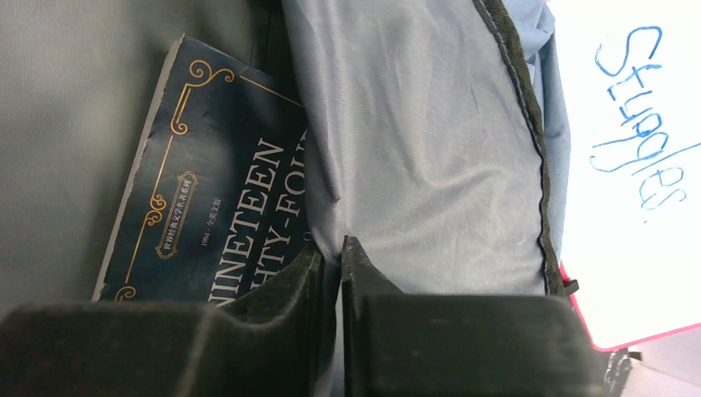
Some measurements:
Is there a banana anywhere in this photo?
No, there is no banana in the photo.
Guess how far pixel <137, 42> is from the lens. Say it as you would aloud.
One hundred fifty-two millimetres
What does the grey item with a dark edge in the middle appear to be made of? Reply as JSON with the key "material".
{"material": "fabric"}
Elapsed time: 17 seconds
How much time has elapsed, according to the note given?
The elapsed time is 17 seconds.
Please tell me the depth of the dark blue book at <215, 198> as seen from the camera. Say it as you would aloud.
One hundred sixty-one millimetres
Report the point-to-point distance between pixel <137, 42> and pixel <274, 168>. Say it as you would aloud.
Seventy-eight millimetres
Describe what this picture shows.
A dark gripper reaches toward grey fabric with a dark edge, which partly covers a dark blue book with gold decoration, while a white surface with blue handwriting is at the right.
